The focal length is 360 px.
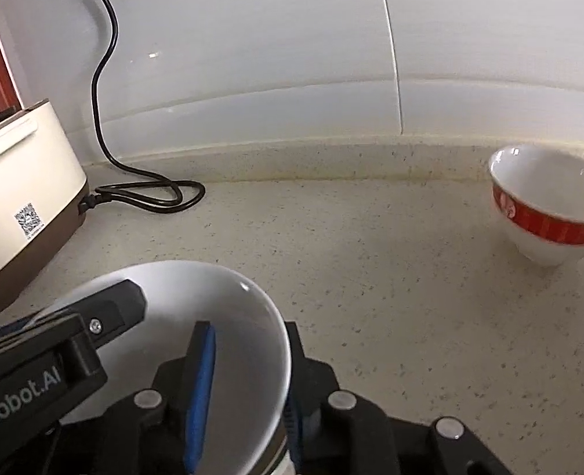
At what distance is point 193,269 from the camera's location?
131mm

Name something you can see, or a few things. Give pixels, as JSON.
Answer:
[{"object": "red-banded bowl", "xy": [553, 211]}]

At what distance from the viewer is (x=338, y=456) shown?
0.07 metres

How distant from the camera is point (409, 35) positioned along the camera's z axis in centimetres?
26.2

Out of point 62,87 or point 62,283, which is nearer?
point 62,283

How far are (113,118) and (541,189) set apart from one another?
18.05 inches

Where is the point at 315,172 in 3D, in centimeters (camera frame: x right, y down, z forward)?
(2.5, -6.5, 35.7)

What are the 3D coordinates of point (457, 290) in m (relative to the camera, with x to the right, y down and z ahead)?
(0.111, 0.034, 0.218)

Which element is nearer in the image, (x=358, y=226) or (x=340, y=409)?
(x=340, y=409)

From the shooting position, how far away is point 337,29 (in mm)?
276

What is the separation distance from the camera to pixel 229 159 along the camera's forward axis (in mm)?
376

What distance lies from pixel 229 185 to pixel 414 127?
0.673ft

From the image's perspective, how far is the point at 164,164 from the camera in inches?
15.83

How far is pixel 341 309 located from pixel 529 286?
0.446ft

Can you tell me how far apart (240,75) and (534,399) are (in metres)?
0.35

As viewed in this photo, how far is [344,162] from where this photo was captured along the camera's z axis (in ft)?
1.13

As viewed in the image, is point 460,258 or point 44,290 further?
point 44,290

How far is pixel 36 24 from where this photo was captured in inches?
12.93
